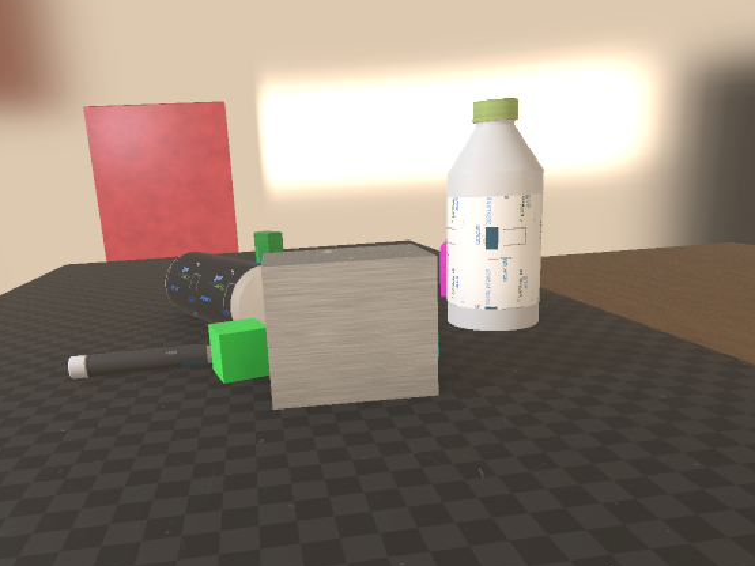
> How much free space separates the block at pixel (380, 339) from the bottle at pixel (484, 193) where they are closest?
Approximately 8.4 cm.
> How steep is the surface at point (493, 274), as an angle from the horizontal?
Approximately 90 degrees.
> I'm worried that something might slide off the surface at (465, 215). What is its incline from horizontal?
Approximately 90 degrees.
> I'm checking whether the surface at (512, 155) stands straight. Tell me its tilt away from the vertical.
Approximately 33 degrees.
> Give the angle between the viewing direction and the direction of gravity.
Approximately 80 degrees.
